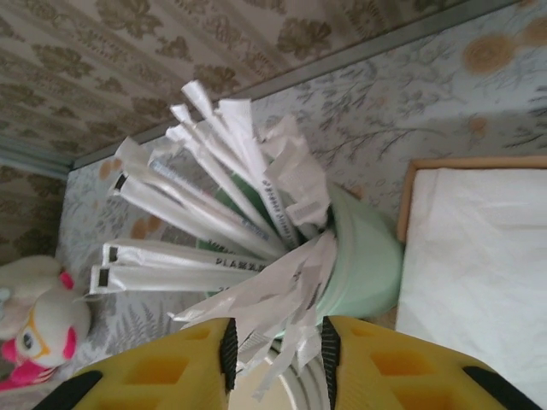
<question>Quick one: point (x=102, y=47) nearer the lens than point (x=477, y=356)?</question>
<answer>No</answer>
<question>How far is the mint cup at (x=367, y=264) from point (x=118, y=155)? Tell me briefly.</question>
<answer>Roughly 15.7 cm in a straight line.</answer>
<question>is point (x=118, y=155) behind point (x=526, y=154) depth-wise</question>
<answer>No</answer>
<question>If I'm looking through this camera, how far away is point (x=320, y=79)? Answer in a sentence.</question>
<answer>The depth is 39.0 cm.</answer>
